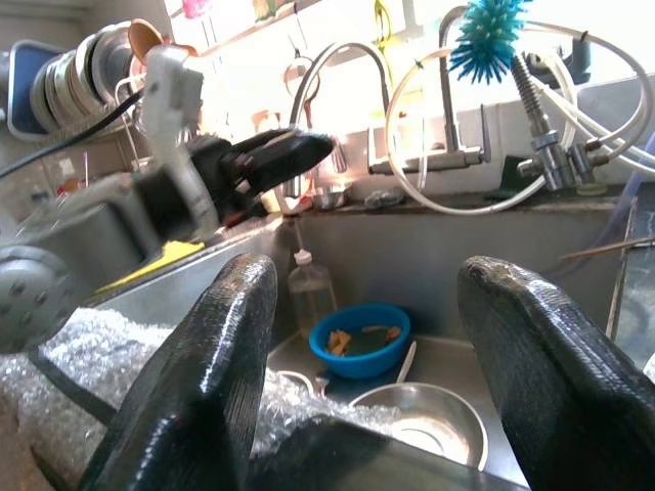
[request] Edge to edge, how wide is the blue bowl? Use a full sentence.
[reply] The true width of the blue bowl is 0.154 meters.
[request] Checking: how far is the blue bowl at (x=351, y=319) from the teal bottle brush at (x=483, y=55)? Use a full sentence.
[reply] The blue bowl at (x=351, y=319) and the teal bottle brush at (x=483, y=55) are 0.475 meters apart.
[request] Tell me how far into the scene the blue bowl sits, measured from the camera. Use a full sentence.
[reply] The range from the camera to the blue bowl is 0.720 meters.
